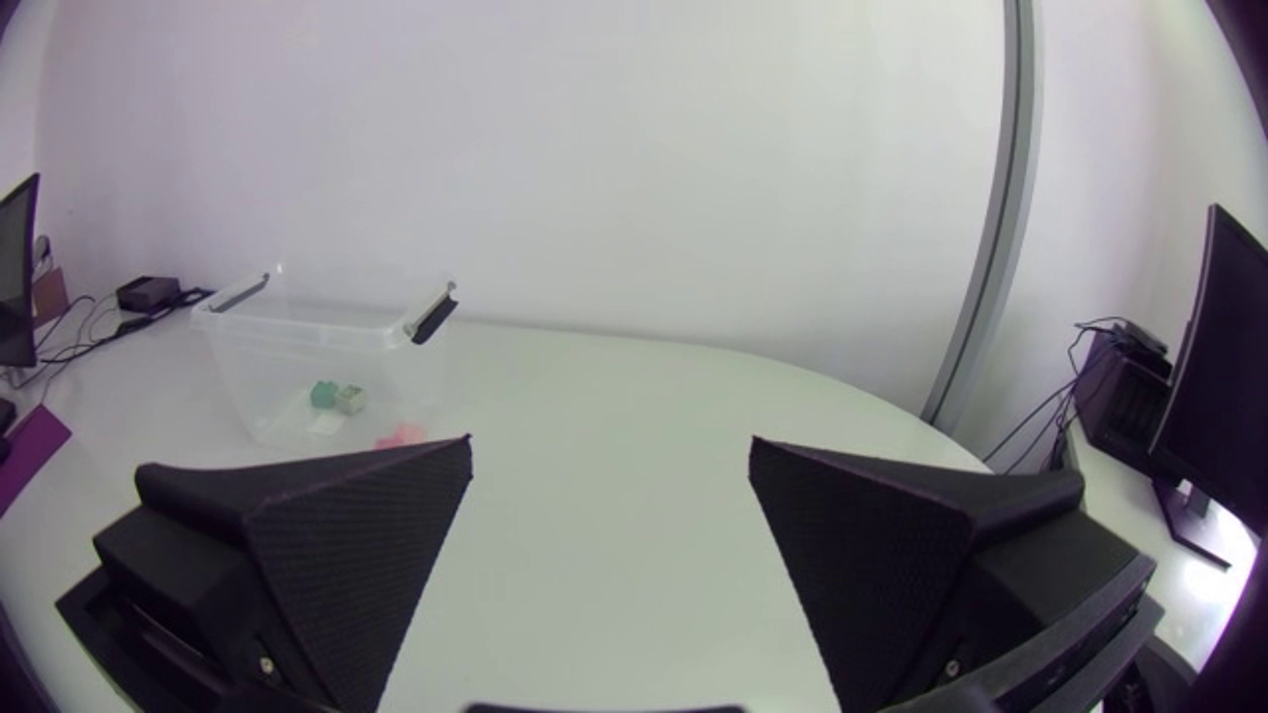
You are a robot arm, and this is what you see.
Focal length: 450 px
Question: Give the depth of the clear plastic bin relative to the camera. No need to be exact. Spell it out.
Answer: Thirty-two centimetres.

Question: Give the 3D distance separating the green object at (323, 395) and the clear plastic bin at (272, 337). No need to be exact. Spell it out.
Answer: Eight centimetres.

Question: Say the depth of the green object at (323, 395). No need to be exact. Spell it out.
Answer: Thirty-seven centimetres.

